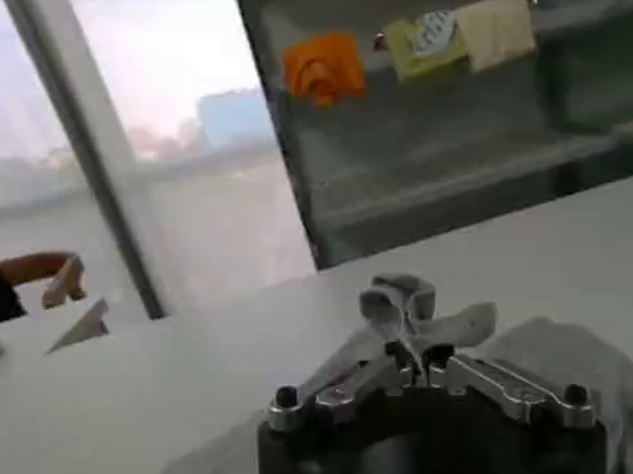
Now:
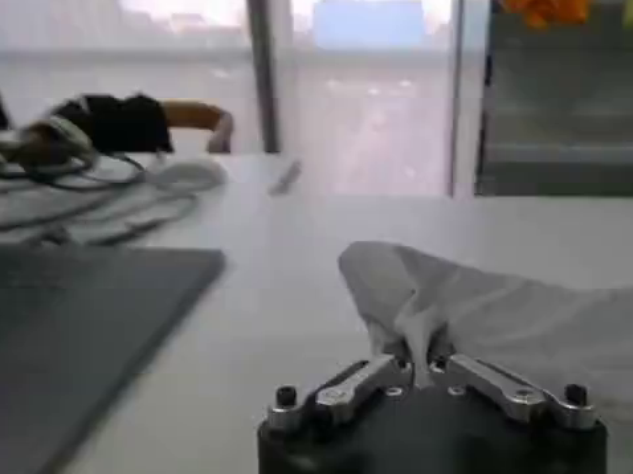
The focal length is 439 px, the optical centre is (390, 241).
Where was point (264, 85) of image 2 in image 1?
[111, 215]
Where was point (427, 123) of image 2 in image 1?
[285, 204]
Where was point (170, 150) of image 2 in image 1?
[19, 311]
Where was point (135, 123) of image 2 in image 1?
out of view
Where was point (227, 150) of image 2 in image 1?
[77, 293]
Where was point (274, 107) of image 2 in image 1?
[129, 233]
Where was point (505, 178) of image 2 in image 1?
[368, 234]
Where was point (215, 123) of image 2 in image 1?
[59, 269]
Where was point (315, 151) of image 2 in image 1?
[186, 262]
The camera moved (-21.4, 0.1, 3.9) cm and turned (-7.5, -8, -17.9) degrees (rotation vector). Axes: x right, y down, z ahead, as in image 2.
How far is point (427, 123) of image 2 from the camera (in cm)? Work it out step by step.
Same point in image 1: (285, 204)
Lens distortion: small
With the camera's turn undone = (285, 204) rotated by (7.5, 8, 17.9) degrees = (371, 126)
Shift in x = 371 - 427 = -56 px
Pixels from centre = 371 - 390 = -19 px
Depth = (focal length * move right - pixels from centre * move ahead) / shift = (439 * (-21.4) - (-19) * 3.9) / (-56) = (-9394.6 - (-74.1)) / (-56) = -9320.5 / (-56) = 166.4 cm
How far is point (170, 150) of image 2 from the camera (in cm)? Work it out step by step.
Same point in image 1: (19, 311)
Lens distortion: small
With the camera's turn undone = (19, 311) rotated by (7.5, 8, 17.9) degrees = (117, 153)
Shift in x = 117 - 170 = -53 px
Pixels from centre = 117 - 390 = -273 px
Depth = (focal length * move right - pixels from centre * move ahead) / shift = (439 * (-21.4) - (-273) * 3.9) / (-53) = (-9394.6 - (-1064.7)) / (-53) = -8329.9 / (-53) = 157.2 cm
